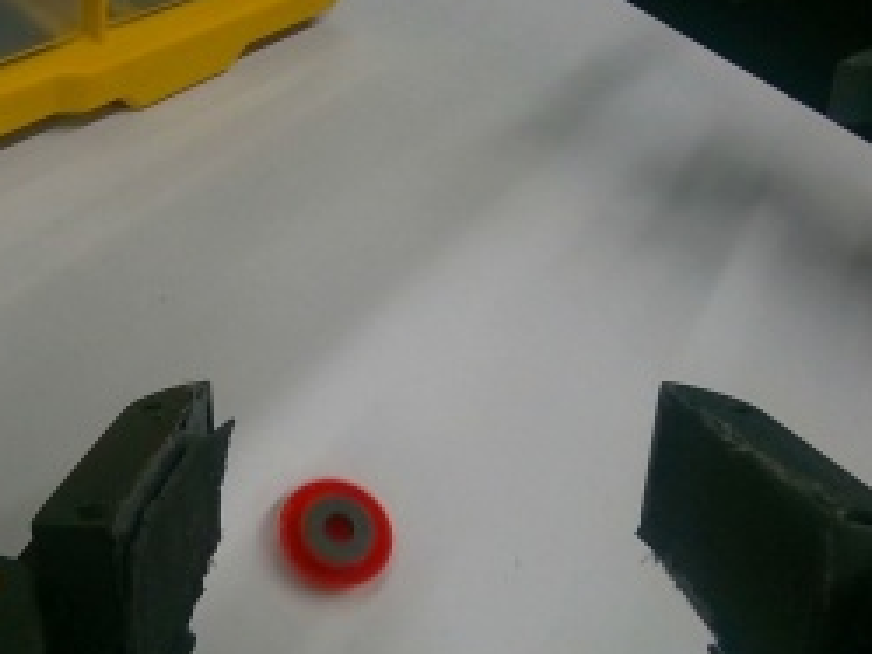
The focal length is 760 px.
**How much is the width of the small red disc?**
about 2.8 cm

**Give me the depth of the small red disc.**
about 19.4 cm

